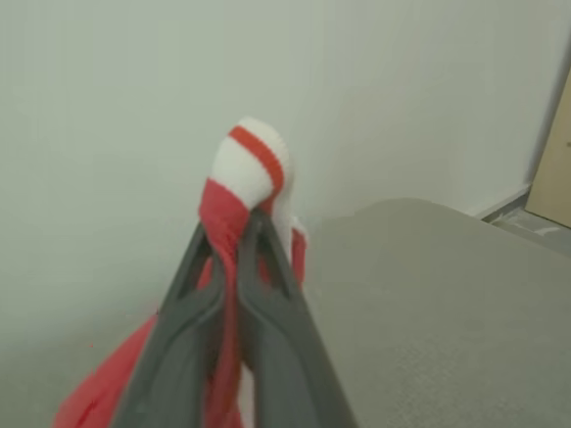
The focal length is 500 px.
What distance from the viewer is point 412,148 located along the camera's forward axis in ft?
3.020

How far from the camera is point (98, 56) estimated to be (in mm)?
464

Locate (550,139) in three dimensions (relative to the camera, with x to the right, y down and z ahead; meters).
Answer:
(0.670, -0.191, 1.330)

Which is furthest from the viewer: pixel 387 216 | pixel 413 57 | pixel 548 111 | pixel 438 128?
pixel 548 111

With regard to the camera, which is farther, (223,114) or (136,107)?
(223,114)

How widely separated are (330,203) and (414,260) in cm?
26.3

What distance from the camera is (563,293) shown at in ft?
1.739

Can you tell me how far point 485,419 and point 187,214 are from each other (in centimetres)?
38.8

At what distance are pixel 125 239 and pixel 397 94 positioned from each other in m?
0.514

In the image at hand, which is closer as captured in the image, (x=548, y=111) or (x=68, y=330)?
(x=68, y=330)

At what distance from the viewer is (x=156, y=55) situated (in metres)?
0.507

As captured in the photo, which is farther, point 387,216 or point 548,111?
point 548,111

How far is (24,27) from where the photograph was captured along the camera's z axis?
1.333 ft

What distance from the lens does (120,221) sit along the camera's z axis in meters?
0.542

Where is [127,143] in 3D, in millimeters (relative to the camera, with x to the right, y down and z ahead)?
(-171, -77, 516)

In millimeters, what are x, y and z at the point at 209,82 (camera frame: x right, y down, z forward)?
(-88, -154, 567)

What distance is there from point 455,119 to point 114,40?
719mm

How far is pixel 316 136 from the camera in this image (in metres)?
0.730

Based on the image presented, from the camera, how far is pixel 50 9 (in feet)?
1.371

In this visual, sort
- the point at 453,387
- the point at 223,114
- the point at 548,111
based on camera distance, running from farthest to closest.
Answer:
the point at 548,111 → the point at 223,114 → the point at 453,387

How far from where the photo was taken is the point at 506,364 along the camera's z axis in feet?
1.376

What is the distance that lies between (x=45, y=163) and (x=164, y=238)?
0.587 ft
